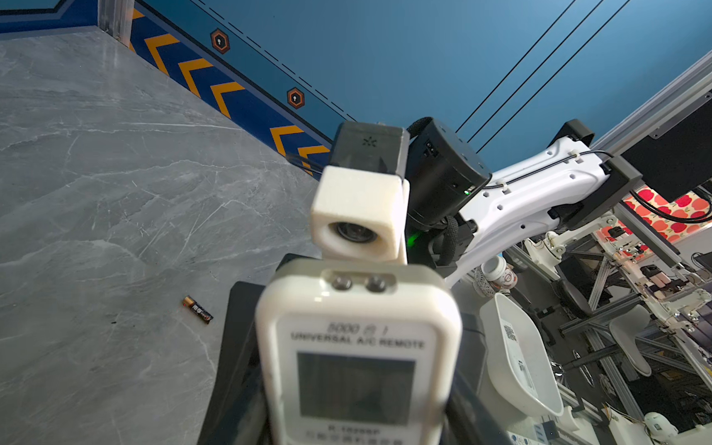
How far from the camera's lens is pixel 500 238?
389 mm

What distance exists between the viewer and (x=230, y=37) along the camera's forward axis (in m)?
0.597

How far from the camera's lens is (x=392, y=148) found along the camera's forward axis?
10.1 centimetres

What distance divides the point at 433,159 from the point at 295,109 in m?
0.557

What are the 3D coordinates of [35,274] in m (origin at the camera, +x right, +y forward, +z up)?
(-0.343, 0.300, -0.051)

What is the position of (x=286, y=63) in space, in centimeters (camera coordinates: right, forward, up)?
(-15.6, 61.0, 33.6)

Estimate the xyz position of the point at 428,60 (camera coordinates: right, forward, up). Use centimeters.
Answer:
(15.0, 56.4, 31.7)

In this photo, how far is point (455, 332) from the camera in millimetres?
66

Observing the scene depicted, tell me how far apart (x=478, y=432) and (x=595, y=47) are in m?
0.708

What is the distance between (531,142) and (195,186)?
2.297ft

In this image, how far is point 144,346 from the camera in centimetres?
32.0

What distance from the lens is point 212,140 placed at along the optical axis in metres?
0.560

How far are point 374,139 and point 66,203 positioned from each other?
44.9 cm

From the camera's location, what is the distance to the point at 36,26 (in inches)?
19.00

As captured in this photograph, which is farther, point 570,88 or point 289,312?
point 570,88

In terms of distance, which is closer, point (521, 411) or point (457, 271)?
point (457, 271)

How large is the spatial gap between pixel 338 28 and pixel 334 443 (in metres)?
0.643

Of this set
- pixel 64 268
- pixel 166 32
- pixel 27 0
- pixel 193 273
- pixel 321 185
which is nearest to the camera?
pixel 321 185

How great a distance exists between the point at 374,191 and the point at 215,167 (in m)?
0.520

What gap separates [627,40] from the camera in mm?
497

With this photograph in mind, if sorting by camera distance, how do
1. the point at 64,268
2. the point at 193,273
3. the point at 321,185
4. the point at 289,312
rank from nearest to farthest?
1. the point at 289,312
2. the point at 321,185
3. the point at 64,268
4. the point at 193,273

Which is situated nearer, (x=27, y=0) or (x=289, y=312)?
(x=289, y=312)

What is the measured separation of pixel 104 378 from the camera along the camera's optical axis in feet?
0.942
